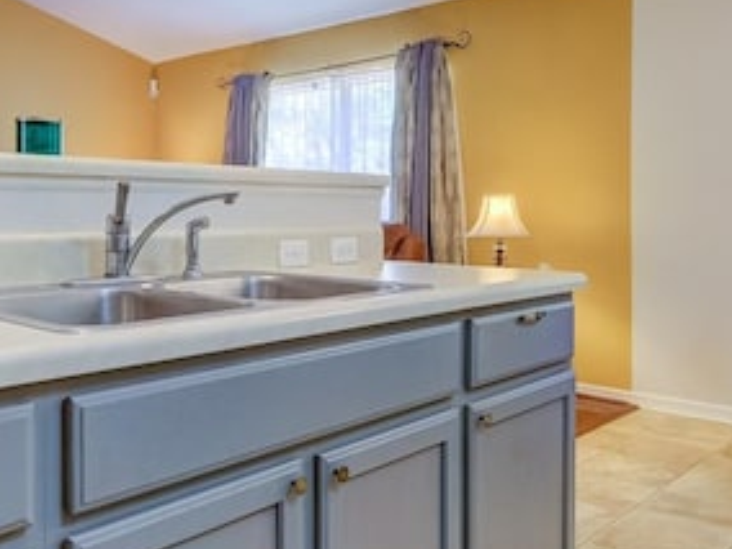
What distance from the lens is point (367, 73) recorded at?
5.33 meters

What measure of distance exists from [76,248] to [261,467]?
2.35 feet

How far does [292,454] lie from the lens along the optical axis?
4.16 ft

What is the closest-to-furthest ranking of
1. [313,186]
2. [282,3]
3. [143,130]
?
1. [313,186]
2. [282,3]
3. [143,130]

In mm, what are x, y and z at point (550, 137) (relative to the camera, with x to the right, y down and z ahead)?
(1050, -826, 4596)

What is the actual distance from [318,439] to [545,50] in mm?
3775

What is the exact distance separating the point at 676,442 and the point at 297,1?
3.40 meters

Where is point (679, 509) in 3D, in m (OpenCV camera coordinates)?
(1.10, 0.83, 3.08)

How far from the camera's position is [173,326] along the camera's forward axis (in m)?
1.07

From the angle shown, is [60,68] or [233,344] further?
[60,68]

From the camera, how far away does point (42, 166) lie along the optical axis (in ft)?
4.99

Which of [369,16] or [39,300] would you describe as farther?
[369,16]

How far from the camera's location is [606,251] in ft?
14.7

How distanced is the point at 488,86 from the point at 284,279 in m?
3.27

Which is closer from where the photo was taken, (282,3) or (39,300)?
(39,300)

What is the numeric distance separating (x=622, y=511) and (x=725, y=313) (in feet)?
5.15

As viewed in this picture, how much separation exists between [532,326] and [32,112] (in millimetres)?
4879

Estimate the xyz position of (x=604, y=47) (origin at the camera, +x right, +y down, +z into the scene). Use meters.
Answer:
(1.30, -1.28, 4.34)

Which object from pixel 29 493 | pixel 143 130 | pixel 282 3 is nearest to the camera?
pixel 29 493

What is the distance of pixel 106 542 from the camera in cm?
98

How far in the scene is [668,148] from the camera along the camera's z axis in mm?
4214

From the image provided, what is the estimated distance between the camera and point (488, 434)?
5.69ft

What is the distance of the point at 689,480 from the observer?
3375 mm
